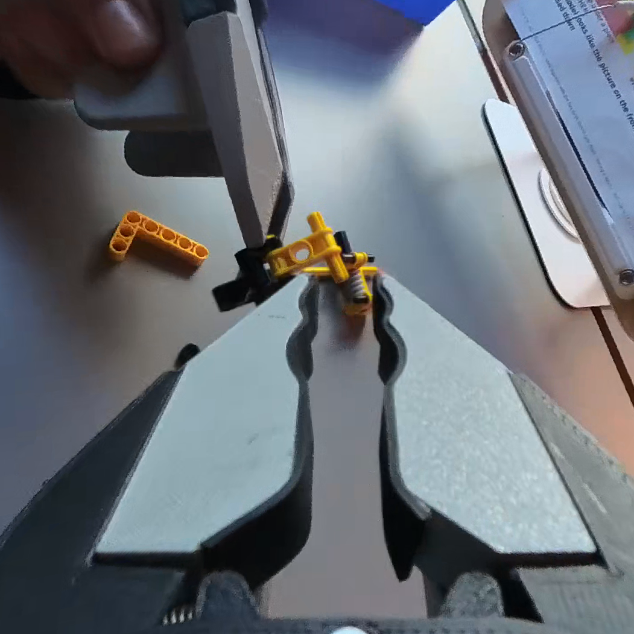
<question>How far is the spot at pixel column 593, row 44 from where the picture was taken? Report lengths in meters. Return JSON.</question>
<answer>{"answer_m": 0.354}</answer>
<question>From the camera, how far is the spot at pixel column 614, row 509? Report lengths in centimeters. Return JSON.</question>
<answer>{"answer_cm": 6.6}</answer>
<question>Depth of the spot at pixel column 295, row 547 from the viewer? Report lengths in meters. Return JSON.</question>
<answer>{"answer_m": 0.075}</answer>
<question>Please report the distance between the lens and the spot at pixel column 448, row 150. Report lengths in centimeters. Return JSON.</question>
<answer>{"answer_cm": 40.6}</answer>
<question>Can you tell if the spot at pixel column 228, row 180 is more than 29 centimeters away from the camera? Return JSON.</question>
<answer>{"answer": false}</answer>
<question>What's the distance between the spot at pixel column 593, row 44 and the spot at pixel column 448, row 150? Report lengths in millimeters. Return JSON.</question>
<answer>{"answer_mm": 126}</answer>
